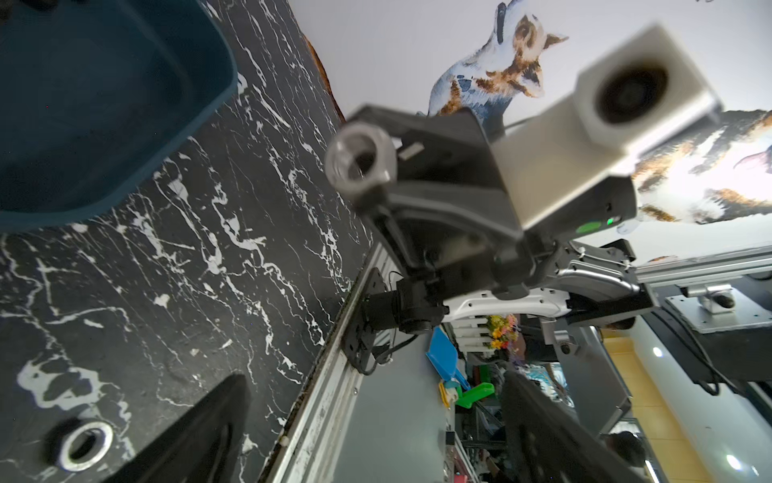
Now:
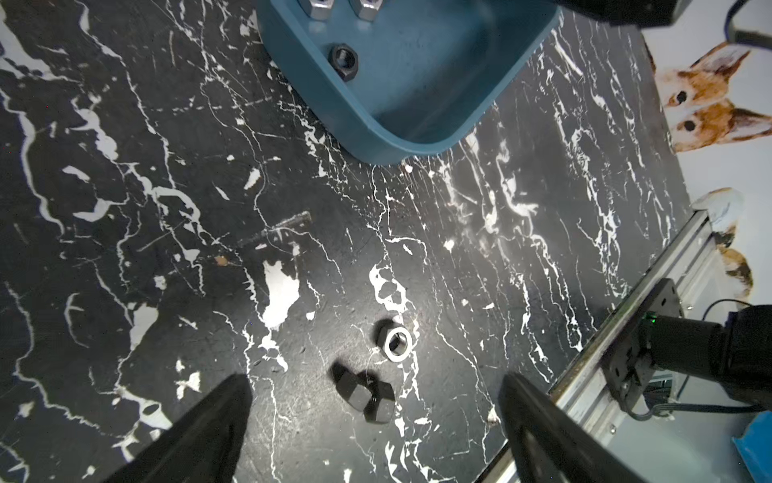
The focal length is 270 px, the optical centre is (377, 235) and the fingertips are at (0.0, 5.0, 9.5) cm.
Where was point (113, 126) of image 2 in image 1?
out of view
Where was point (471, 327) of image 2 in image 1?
[207, 374]
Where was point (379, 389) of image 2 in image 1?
out of view
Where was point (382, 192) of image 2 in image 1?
[30, 264]
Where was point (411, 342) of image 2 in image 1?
[112, 433]
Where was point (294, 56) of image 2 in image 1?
out of view
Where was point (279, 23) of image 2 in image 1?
out of view
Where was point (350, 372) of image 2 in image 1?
out of view
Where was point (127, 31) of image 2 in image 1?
out of view
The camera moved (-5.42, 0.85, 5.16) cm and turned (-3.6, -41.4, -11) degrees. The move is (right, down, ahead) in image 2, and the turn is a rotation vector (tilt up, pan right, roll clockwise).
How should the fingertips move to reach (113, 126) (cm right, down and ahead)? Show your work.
In image 1: out of view, so can't triangulate
Depth ≈ 15.1 cm
Right of the camera ≈ -14.8 cm
Down from the camera ≈ -5.7 cm
From the fingertips = (right, down, depth) − fingertips = (-14.8, -5.7, 15.1) − (0.0, 5.0, 9.5) = (-14.8, -10.7, 5.6) cm
Is that point where the fingertips would close? no
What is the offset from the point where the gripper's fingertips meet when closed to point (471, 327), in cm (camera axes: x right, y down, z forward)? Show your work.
In image 1: (207, 374)
Lens distortion: small
Corrected for the turn = (207, 374) rotated by (3.6, 41.4, 11) degrees = (404, 321)
Disparity in x = 404 − 471 = -67 px
Pixels from centre = 404 − 377 = 27 px
Depth = (focal length × move right − pixels from centre × move ahead) ÷ disparity = (270 × (-5.42) − 27 × 5.16) ÷ (-67) = (-1463.4 − 139.32) ÷ (-67) = -1602.72 ÷ (-67) = 23.9 cm
Right of the camera ≈ 8.3 cm
Down from the camera ≈ 7.6 cm
From the fingertips = (right, down, depth) − fingertips = (8.3, 7.6, 23.9) − (0.0, 5.0, 9.5) = (8.3, 2.6, 14.4) cm
Is that point where the fingertips would close? no
